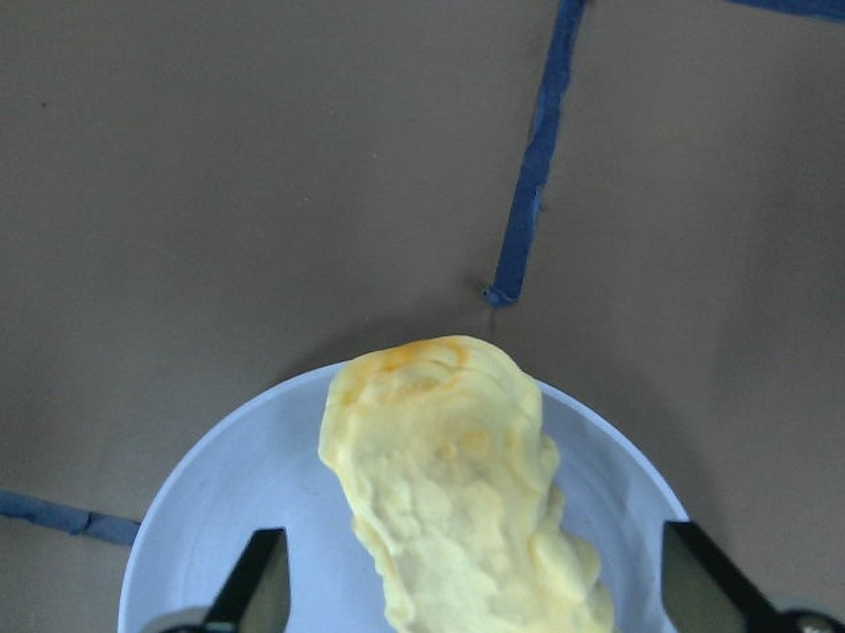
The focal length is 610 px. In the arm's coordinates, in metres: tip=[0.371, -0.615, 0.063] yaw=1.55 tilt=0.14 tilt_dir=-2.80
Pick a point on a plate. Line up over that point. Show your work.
Plate: at (254, 475)
Where the gripper would land: (470, 532)
Gap right in the picture ≈ -0.075 m
Gap up in the picture ≈ 0.003 m
Picture right, in the arm's axes = (cos(yaw), sin(yaw)) = (cos(1.55), sin(1.55)) = (0.021, 1.000)
Picture up, in the arm's axes = (-sin(yaw), cos(yaw)) = (-1.000, 0.021)
Move = gap right · picture right + gap up · picture up = -0.075 · (0.021, 1.000) + 0.003 · (-1.000, 0.021) = (-0.005, -0.075) m
New position = tip + move = (0.371, -0.615) + (-0.005, -0.075) = (0.366, -0.690) m
Distance to move = √((-0.005)² + (-0.075)²) = 0.075 m
Lined up before moving (within 0.02 m)? 0.075 ≥ 0.02, so no
